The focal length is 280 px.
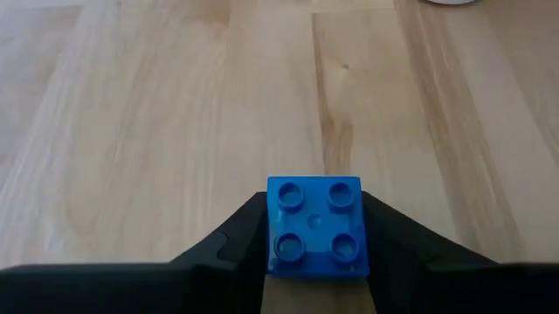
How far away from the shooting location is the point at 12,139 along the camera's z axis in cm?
12.8

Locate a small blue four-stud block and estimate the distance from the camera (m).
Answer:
(314, 228), 0.089 m

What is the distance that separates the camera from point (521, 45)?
142 mm

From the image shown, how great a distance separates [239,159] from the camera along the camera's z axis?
12.0 centimetres

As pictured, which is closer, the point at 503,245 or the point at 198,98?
the point at 503,245

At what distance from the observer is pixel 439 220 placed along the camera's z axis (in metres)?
0.107

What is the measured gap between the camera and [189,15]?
161 mm

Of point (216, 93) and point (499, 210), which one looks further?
point (216, 93)

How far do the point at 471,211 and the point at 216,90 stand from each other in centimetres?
12.1

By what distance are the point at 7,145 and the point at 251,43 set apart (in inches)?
4.87

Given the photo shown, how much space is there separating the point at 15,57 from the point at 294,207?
175 millimetres

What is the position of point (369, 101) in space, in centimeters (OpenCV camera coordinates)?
(4.1, -2.7, 13.1)

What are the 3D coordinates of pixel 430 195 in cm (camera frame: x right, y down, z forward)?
(5.8, 1.4, 11.1)

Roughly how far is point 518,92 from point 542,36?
0.042m

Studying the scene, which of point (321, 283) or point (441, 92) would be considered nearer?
point (321, 283)

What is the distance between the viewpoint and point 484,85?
133 mm

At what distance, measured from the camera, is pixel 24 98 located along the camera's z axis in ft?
0.454

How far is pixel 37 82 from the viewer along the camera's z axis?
5.63 inches
